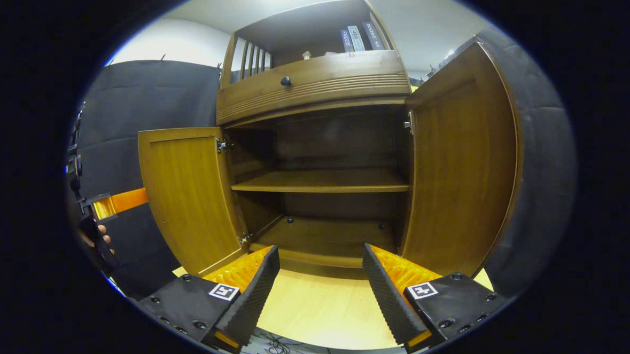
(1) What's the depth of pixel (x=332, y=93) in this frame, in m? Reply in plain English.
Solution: From the viewpoint of this photo, pixel (x=332, y=93) is 0.349 meters away.
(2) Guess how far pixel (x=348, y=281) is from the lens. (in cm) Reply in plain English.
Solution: In camera coordinates, pixel (x=348, y=281) has a depth of 49.8 centimeters.
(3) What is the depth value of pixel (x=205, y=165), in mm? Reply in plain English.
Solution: Pixel (x=205, y=165) has a depth from the camera of 444 millimeters.
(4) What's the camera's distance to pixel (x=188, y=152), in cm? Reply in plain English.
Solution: Pixel (x=188, y=152) has a depth from the camera of 38.4 centimeters.
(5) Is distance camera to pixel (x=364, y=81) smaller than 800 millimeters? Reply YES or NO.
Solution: YES
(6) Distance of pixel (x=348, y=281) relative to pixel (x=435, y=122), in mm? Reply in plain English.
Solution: In the real scene, pixel (x=435, y=122) and pixel (x=348, y=281) are separated by 602 millimeters, point to point.
